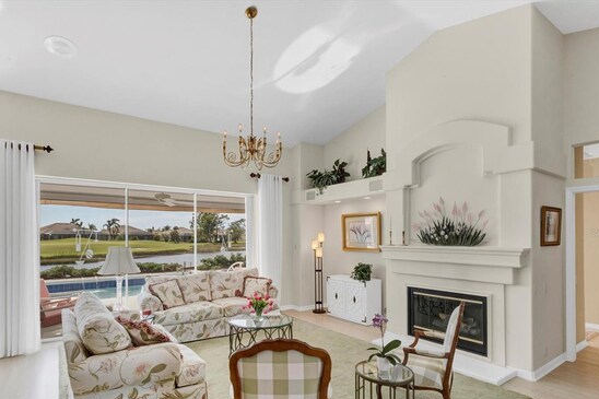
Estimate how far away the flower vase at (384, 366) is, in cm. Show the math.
Edges: (384, 357), (384, 379)
True size ≈ 15.7 cm
Apparent size = 379 - 357 = 22 px
Focal length ≈ 340 px
Distance from the camera = focal length * true size / apparent size = 340 * 15.7 / 22 = 242.6 cm
